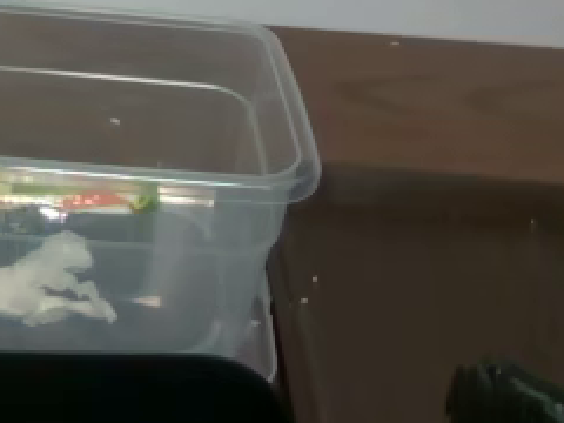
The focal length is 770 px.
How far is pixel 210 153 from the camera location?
1.224 feet

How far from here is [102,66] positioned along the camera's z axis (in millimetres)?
348

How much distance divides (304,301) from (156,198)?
129mm

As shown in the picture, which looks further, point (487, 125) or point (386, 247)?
point (487, 125)

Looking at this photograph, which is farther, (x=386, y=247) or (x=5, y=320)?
(x=386, y=247)

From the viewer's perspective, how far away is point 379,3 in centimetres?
61.8

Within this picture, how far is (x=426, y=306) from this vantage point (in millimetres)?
378

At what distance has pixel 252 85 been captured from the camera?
1.104 ft

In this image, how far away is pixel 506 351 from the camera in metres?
0.366

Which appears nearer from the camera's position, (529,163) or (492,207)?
(492,207)

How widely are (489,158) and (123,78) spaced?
0.248 metres

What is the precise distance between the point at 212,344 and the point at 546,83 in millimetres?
399

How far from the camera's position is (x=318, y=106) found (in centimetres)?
51.5

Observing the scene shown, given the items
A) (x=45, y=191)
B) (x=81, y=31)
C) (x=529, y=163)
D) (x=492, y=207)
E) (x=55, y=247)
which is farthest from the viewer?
(x=529, y=163)

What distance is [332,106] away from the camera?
1.701 feet

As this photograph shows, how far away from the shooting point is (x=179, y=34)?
1.115 ft

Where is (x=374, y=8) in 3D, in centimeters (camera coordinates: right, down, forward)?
(7.1, -16.1, 61.9)

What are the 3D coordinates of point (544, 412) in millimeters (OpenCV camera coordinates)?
(25, 20, 87)

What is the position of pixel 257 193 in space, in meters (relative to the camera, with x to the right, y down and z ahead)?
(-0.009, -0.006, 0.249)

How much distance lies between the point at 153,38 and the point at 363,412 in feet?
0.589

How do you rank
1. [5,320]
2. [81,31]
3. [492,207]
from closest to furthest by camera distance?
1. [5,320]
2. [81,31]
3. [492,207]

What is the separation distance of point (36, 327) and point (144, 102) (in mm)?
124

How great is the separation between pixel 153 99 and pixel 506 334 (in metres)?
0.189
